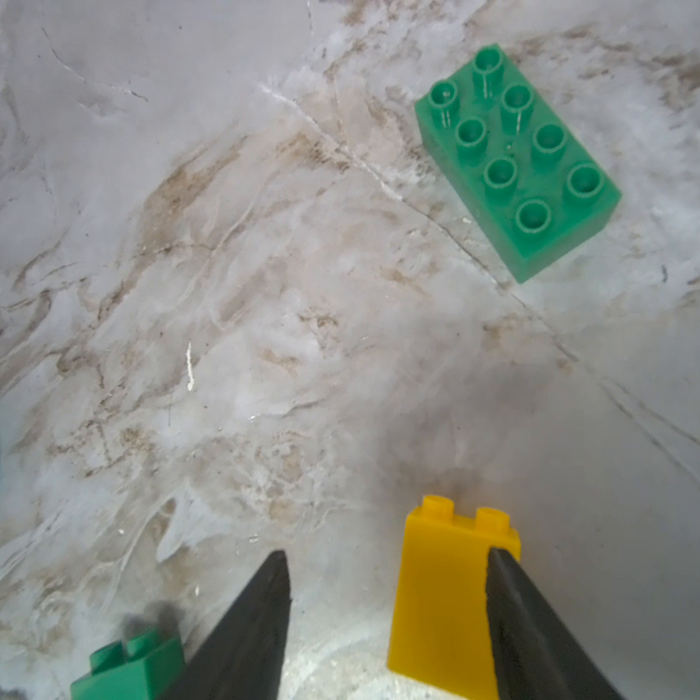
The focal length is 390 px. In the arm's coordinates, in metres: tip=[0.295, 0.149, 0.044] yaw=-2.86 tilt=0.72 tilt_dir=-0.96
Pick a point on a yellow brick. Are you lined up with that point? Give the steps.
Yellow brick: at (443, 594)
Spot straight below the gripper: (407, 554)
Gap right in the image ≈ 0.010 m
Gap up in the image ≈ -0.008 m
Image right, in the arm's axes = (cos(yaw), sin(yaw)) = (cos(-2.86), sin(-2.86)) = (-0.961, -0.278)
Image up, in the arm's axes = (-sin(yaw), cos(yaw)) = (0.278, -0.961)
Move = gap right × image right + gap up × image up = 0.010 × (-0.961, -0.278) + (-0.008) × (0.278, -0.961) = (-0.012, 0.005) m
Target = tip + move = (0.295, 0.149) + (-0.012, 0.005) = (0.283, 0.154) m
Length of the move = √((-0.012)² + 0.005²) = 0.013 m
Lined up (within 0.02 m)? 0.013 < 0.02, so yes
